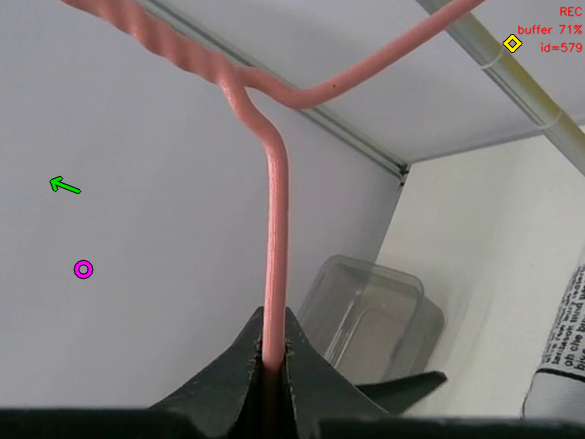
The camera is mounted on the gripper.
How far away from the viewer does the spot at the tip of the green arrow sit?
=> about 789 mm
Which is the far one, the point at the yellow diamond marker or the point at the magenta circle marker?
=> the point at the magenta circle marker
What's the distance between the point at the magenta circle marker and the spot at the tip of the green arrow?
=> about 151 mm
